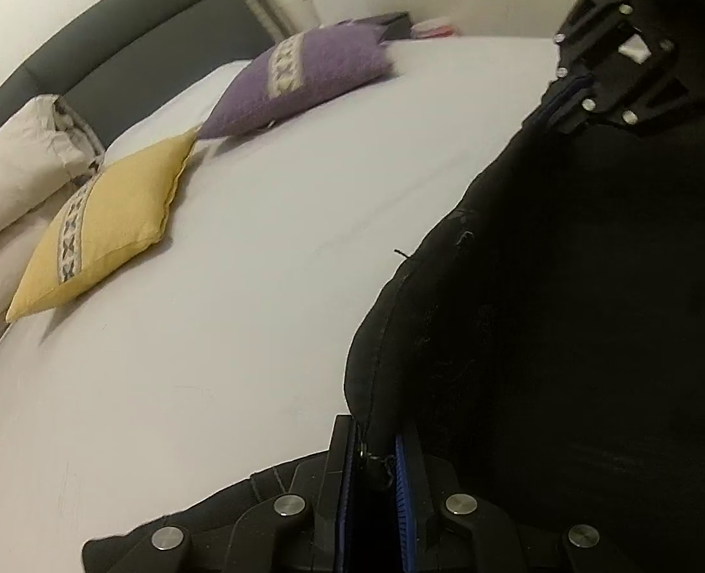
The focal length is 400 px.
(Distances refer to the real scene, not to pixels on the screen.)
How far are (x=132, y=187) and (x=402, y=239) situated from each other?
0.528 meters

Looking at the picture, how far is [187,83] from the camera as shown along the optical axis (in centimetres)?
135.8

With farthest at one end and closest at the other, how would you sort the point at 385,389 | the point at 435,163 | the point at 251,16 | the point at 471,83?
the point at 251,16, the point at 471,83, the point at 435,163, the point at 385,389

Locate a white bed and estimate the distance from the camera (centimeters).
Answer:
[231, 310], 37.9 centimeters

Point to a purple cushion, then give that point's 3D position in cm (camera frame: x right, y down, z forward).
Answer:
[302, 80], at (-9.6, -37.9, 66.2)

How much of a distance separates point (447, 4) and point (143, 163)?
169.3 centimetres

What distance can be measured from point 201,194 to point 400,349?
2.031 feet

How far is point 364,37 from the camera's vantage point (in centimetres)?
66.6

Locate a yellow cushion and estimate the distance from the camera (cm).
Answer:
(107,231), 56.4 cm

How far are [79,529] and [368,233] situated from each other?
0.419 meters

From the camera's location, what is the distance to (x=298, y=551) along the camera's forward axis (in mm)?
63

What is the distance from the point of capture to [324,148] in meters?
0.549

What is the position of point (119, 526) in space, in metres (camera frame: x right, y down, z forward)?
(-0.209, 0.201, 0.259)

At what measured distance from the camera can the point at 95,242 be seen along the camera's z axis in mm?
562

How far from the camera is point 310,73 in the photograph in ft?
2.163

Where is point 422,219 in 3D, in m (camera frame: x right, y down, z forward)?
(0.061, -0.060, 0.347)

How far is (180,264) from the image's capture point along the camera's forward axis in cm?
50.1

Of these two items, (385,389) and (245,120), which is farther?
(245,120)

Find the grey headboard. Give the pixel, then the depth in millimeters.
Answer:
(126, 57), 1190 millimeters

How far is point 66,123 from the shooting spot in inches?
39.98

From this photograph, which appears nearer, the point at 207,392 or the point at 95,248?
the point at 207,392
